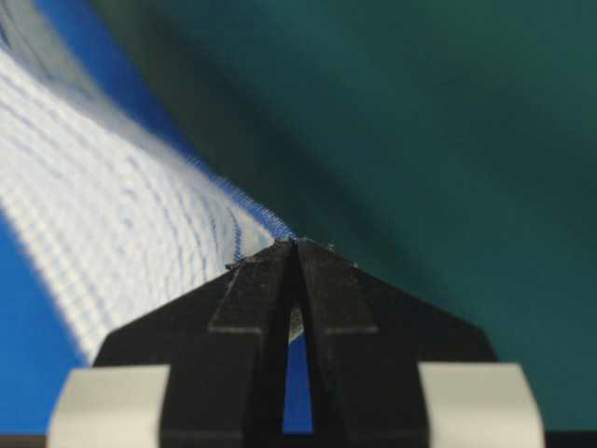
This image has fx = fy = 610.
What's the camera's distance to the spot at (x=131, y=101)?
roughly 55.4 cm
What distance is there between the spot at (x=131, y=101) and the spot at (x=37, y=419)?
roughly 29.6 cm
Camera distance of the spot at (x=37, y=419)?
roughly 37.6 cm
